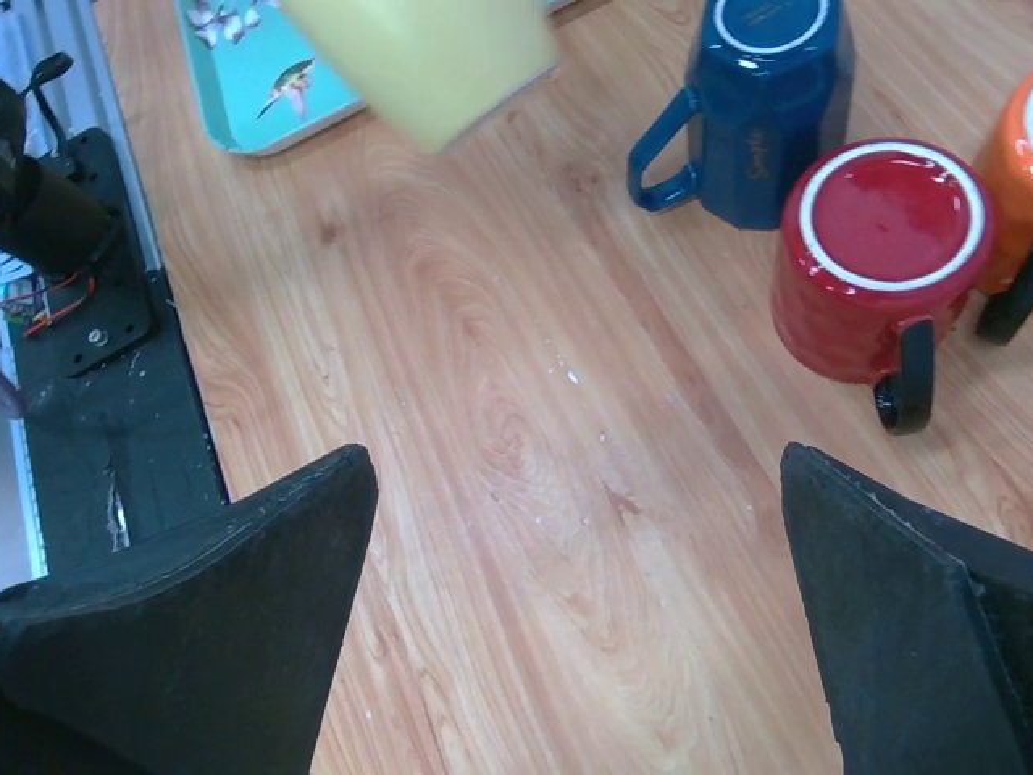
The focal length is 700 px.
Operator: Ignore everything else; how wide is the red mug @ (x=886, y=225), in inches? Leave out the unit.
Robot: 3.1
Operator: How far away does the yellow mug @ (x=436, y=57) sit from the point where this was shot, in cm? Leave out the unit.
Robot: 21.2
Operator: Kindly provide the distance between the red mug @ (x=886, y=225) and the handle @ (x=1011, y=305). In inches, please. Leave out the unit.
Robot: 2.7
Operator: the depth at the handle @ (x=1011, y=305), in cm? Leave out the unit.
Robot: 29.2
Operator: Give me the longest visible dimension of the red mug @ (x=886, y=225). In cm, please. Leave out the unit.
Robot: 11.1
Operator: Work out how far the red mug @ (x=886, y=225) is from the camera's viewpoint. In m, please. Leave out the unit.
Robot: 0.279
